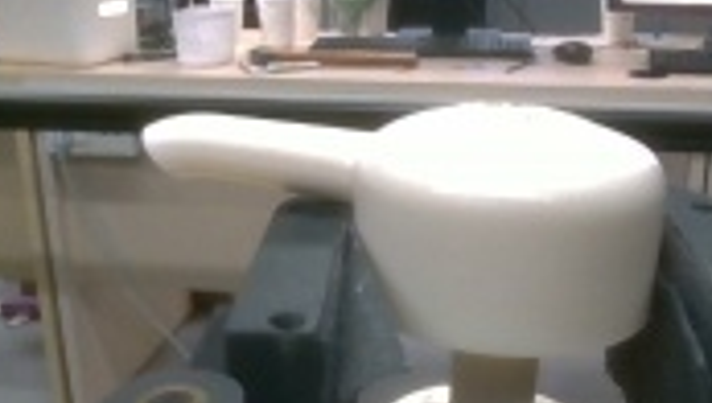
- How far does the camera sit from the spot at pixel (39, 351)?
A: 15.0 ft B: 10.4 ft C: 5.0 ft D: 7.2 ft
- D
- How far does the camera sit from the spot at pixel (14, 392)?
A: 1.4 ft B: 3.0 ft C: 14.5 ft D: 6.6 ft
- D
- How far does the camera sit from the spot at pixel (55, 158)?
A: 2.6 ft B: 5.6 ft C: 12.1 ft D: 1.2 ft
- B
- How far does the camera sit from the spot at pixel (117, 335)?
A: 3.2 ft B: 22.6 ft C: 6.1 ft D: 11.8 ft
- C
- How far does the camera sit from the spot at pixel (454, 43)?
A: 3.2 ft B: 1.8 ft C: 5.8 ft D: 1.0 ft
- C
